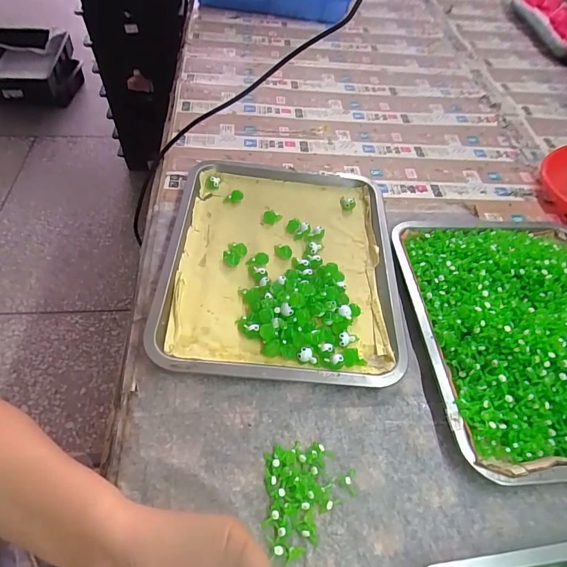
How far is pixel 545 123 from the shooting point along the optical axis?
2.320 ft

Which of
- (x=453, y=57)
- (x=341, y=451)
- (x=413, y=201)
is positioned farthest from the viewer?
(x=453, y=57)

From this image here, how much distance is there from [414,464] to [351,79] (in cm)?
68.0

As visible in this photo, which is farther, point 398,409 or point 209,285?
point 209,285

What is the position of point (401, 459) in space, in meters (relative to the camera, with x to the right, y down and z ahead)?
(0.107, 0.159, 0.358)

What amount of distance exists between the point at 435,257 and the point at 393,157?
225 millimetres

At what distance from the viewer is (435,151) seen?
2.103 ft

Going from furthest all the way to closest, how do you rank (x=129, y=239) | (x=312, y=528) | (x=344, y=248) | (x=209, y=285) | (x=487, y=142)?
1. (x=129, y=239)
2. (x=487, y=142)
3. (x=344, y=248)
4. (x=209, y=285)
5. (x=312, y=528)

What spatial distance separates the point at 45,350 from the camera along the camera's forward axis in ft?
3.779

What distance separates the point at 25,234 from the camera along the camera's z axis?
55.54 inches

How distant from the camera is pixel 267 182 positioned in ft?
1.814

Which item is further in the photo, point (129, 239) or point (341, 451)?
point (129, 239)

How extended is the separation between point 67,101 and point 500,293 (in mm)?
2193

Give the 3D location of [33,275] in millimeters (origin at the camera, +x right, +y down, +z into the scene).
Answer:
(-840, -26, 1325)

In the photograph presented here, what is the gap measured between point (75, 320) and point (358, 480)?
1.119 metres

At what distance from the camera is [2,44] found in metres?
2.028

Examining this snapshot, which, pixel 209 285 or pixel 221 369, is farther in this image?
pixel 209 285

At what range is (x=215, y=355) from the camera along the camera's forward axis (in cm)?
39.7

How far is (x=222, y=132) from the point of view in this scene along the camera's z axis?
0.628 metres

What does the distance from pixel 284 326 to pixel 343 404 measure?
3.81 inches

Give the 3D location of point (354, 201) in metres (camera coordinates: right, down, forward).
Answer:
(0.096, -0.111, 0.538)

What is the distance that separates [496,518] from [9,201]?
177.0cm

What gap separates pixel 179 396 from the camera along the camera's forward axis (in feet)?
1.215
